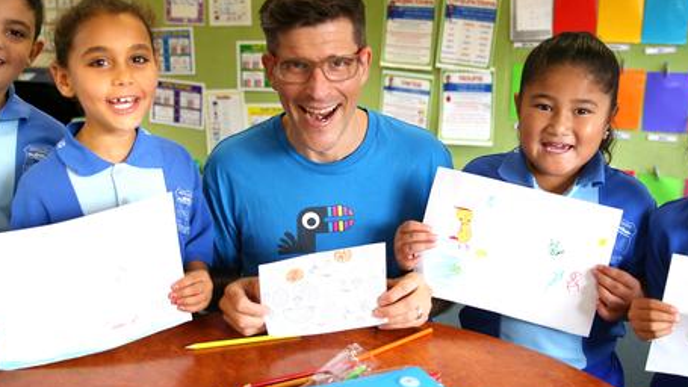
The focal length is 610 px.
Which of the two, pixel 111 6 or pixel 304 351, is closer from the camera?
pixel 304 351

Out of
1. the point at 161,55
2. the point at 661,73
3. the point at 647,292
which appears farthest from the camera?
the point at 161,55

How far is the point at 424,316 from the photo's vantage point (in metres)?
1.43

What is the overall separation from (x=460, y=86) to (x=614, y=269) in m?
2.43

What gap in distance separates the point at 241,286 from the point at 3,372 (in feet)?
1.67

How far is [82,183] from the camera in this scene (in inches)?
59.2

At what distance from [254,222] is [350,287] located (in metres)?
0.52

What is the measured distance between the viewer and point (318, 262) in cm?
133

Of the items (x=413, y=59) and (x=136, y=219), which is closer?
(x=136, y=219)

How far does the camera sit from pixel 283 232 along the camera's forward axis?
1.76 m

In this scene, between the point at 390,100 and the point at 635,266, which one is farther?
the point at 390,100

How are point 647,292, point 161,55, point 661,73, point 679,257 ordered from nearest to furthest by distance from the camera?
point 679,257
point 647,292
point 661,73
point 161,55

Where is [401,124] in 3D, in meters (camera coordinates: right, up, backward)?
(0.18, 0.21, -1.89)

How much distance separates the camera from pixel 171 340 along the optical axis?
1.39 m

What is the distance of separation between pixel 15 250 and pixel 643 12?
3.27 m

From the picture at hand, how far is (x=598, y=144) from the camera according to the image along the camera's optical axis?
5.16ft

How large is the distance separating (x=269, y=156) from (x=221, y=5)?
262cm

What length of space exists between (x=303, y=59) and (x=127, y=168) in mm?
526

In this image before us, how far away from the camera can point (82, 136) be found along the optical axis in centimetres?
160

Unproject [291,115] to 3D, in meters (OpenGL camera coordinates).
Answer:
(-0.15, 0.21, -1.67)

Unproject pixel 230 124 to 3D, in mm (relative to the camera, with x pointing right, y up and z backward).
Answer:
(-790, 481, -4253)

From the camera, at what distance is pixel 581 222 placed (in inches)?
55.5

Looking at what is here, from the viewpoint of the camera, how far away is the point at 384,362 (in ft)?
4.21
